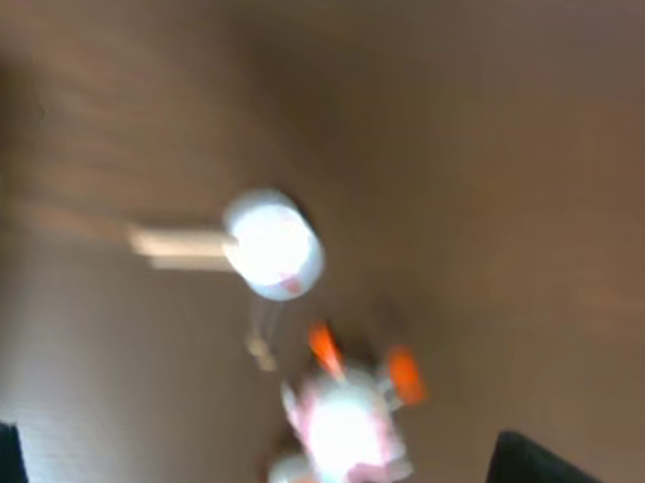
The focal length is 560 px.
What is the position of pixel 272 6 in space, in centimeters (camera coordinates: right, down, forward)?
(-3.2, -14.5, 34.9)

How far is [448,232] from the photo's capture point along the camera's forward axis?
394mm

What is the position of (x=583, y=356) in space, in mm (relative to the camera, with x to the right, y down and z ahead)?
(191, 86, 436)

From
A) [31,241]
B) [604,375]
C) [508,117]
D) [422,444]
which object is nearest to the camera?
[31,241]

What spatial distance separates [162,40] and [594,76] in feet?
1.028

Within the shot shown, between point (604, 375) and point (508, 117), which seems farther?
point (604, 375)

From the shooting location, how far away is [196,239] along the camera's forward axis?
32.2cm

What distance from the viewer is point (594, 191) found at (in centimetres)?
44.0

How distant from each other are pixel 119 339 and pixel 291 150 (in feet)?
0.511

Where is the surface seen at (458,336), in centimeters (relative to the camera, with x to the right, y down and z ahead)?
(9.1, 6.6, 39.6)

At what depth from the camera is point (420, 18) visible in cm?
38.7

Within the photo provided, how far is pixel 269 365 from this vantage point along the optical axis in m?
0.345

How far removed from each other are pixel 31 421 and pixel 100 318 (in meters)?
0.069

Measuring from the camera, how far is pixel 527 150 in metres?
0.418

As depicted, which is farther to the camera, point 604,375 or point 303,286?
point 604,375

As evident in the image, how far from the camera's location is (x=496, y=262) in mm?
408

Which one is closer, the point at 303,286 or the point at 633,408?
the point at 303,286

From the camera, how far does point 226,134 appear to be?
337mm

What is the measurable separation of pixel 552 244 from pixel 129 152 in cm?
30.2

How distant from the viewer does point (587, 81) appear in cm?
43.8

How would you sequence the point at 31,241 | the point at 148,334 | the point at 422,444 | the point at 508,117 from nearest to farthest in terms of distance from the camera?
the point at 31,241 → the point at 148,334 → the point at 422,444 → the point at 508,117

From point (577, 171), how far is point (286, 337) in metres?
0.249

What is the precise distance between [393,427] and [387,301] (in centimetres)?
8.4
